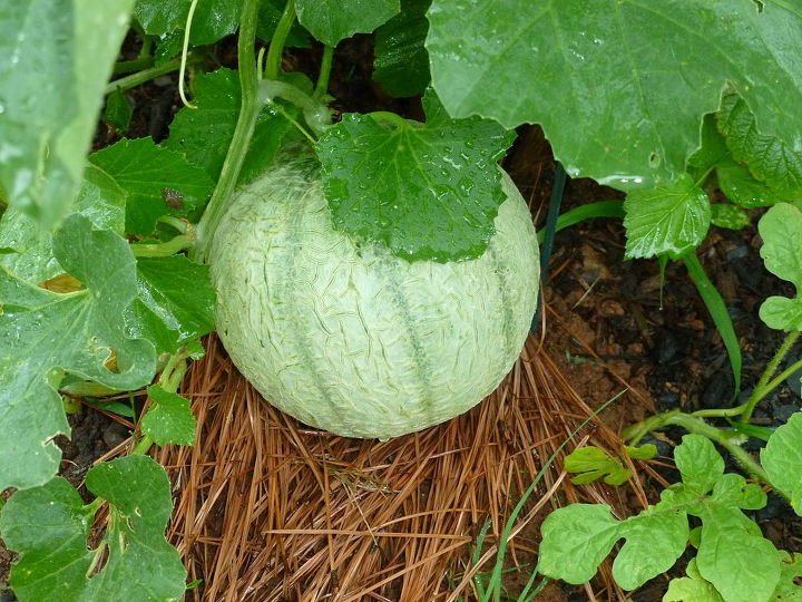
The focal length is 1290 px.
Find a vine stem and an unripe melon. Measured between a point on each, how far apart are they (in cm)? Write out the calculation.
Vine stem: at (702, 430), depth ~ 67.3 cm
Unripe melon: at (365, 311), depth ~ 57.5 cm
Offset across the image ~ 18.4 cm
Depth offset = 67.3 - 57.5 = 9.8 cm
Straight-line distance = sqrt(offset across the image**2 + depth offset**2) = sqrt(18.4**2 + 9.8**2) = 20.8 cm
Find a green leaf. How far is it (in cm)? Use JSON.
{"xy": [672, 533], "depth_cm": 60.3}
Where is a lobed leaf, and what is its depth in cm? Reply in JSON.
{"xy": [414, 182], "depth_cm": 55.5}
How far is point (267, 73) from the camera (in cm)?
60.7
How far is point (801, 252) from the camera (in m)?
0.607
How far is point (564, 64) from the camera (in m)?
0.499
